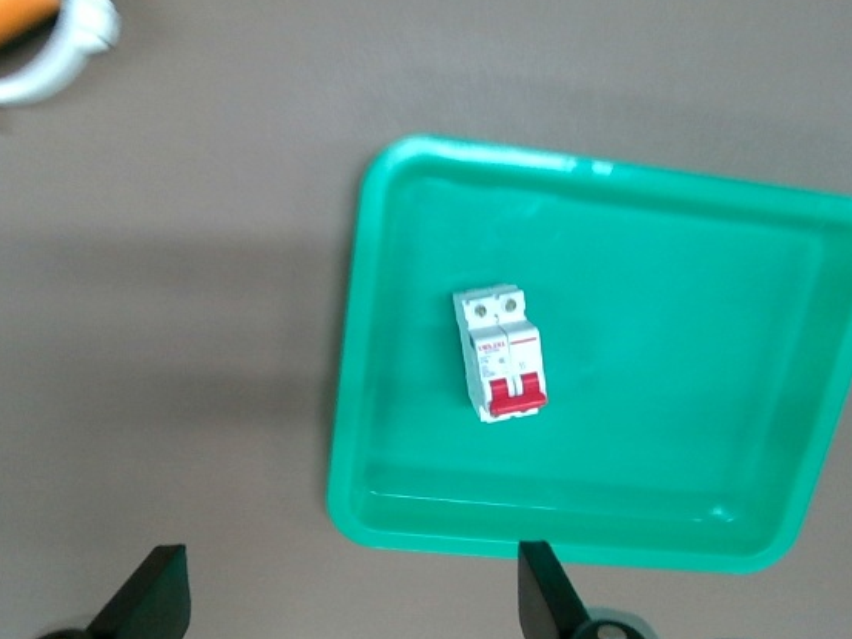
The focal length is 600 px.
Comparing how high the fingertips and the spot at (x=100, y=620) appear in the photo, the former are higher.
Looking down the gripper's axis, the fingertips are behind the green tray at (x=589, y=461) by 24.7 centimetres.
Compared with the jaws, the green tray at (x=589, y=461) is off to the right.
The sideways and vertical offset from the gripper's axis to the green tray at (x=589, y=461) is 15.1 centimetres to the right and 5.4 centimetres down.
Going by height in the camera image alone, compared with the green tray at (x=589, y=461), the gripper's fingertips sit lower.
